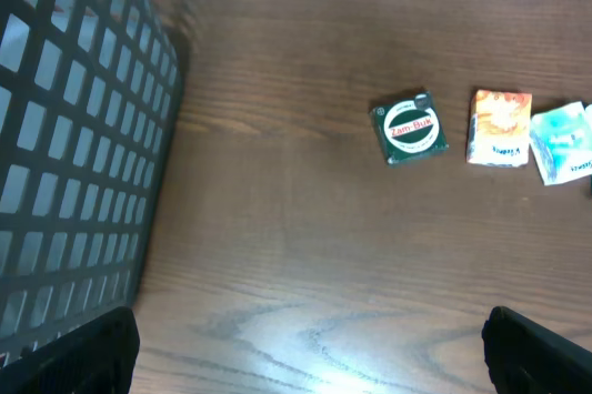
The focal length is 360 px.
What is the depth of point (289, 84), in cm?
41.3
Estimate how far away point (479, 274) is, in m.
0.37
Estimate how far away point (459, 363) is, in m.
0.36
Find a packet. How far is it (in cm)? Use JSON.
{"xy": [498, 145], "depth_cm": 36.1}
